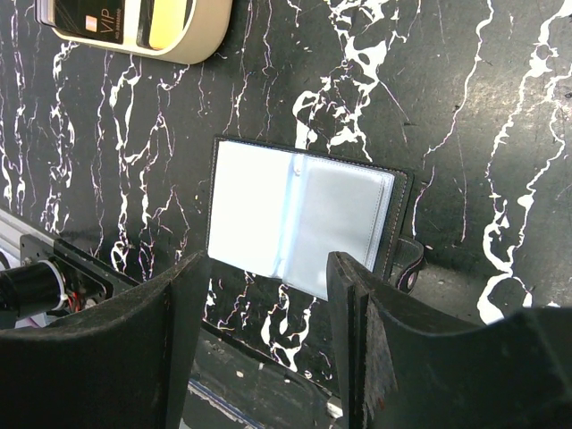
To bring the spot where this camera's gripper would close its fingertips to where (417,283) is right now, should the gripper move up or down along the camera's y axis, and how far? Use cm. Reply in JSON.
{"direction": "down", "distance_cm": 2.6}

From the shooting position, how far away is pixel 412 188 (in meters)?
0.219

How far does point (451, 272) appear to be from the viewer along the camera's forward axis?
0.701 ft

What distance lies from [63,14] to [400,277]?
337 mm

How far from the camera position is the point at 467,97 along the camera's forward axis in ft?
0.644

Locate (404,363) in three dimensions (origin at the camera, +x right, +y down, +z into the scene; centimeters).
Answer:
(2.0, 2.5, 6.0)

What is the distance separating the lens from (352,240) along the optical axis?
0.238 metres

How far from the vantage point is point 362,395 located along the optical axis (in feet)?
0.293

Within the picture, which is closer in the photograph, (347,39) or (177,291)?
(177,291)

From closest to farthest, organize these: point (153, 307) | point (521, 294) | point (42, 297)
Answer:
point (153, 307) < point (521, 294) < point (42, 297)

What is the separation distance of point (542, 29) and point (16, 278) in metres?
0.510

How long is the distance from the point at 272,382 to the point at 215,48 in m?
0.279

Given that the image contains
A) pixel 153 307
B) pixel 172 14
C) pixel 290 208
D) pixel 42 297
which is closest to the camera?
pixel 153 307

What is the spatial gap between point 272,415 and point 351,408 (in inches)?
9.50

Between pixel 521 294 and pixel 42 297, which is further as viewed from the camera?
pixel 42 297

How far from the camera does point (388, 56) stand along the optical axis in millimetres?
214

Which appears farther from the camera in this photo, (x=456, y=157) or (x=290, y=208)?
(x=290, y=208)

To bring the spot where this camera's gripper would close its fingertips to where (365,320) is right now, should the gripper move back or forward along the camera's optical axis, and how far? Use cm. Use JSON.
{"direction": "back", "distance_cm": 6.4}

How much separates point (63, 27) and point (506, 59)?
0.331 metres

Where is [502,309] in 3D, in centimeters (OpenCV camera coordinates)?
(12.6, 5.3, 20.2)

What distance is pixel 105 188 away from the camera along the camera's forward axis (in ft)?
1.241

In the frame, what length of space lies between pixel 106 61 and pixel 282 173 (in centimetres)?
23.5

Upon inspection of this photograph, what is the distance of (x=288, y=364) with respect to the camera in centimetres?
28.8

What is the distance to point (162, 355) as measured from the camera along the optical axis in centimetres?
8.7

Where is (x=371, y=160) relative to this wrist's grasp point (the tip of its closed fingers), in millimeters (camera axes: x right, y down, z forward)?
(63, -54, 80)

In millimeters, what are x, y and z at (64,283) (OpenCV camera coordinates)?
(-273, 81, 428)

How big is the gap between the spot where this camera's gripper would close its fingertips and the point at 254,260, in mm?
127
